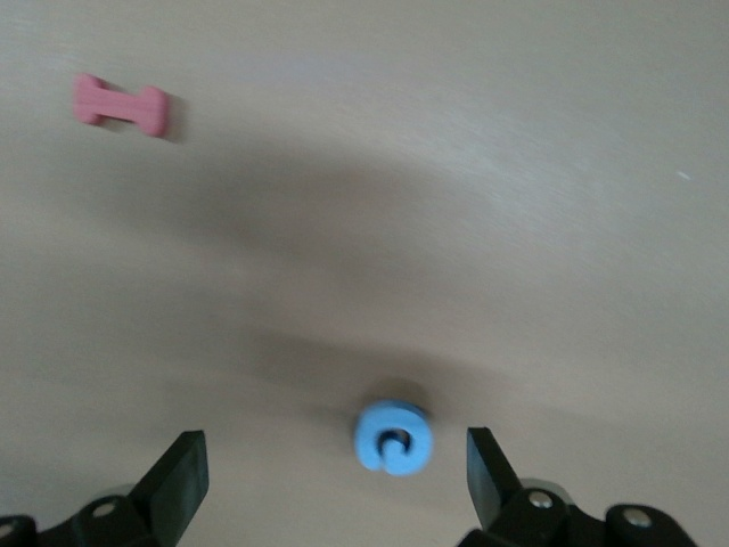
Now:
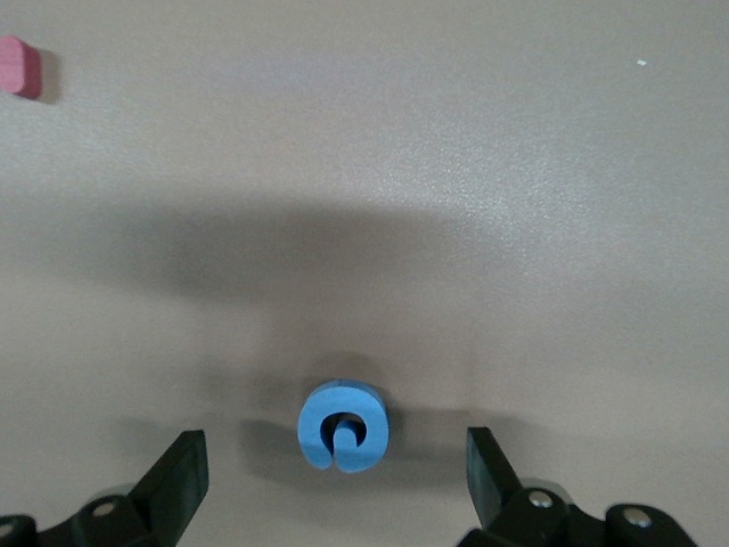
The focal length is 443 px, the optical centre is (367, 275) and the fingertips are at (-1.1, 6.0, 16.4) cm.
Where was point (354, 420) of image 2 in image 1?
[402, 435]
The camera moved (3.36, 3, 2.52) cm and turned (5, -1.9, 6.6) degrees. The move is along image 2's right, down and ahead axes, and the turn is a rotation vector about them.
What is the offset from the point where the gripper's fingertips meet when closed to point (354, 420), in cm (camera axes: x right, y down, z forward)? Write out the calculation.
Match in image 1: (402, 435)
Lens distortion: small
With the camera's turn undone = (402, 435) rotated by (-5, 1.9, -6.6) degrees = (440, 475)
Shift in x = 440 - 354 = 86 px
Pixels from centre = 440 - 367 = 73 px
Depth = (focal length * move right - pixels from centre * move ahead) / shift = (443 * 3.36 - 73 * 2.52) / 86 = (1488.48 - 183.96) / 86 = 1304.52 / 86 = 15.2 cm
Right of the camera = (x - centre x) * depth / focal length = (354 - 367) * 15.2 / 443 = -0.4 cm
Down from the camera = (y - centre y) * depth / focal length = (420 - 275) * 15.2 / 443 = 5.0 cm
Offset = (right, down, depth) - fingertips = (-0.4, 5.0, 15.2) - (-1.1, 6.0, 16.4) = (0.7, -1.0, -1.2) cm
Is that point where the fingertips would close? maybe
